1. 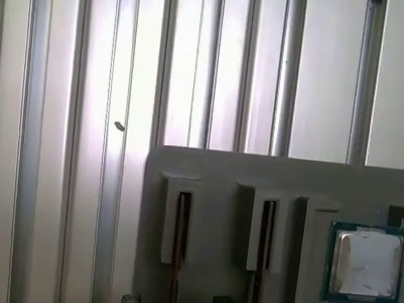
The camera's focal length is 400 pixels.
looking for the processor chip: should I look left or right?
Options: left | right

right

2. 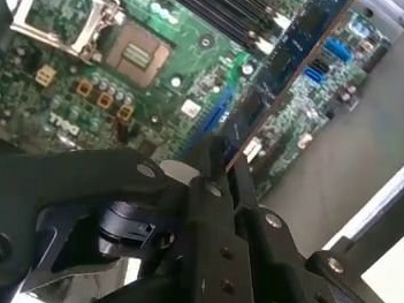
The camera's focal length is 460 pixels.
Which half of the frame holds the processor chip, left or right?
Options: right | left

left

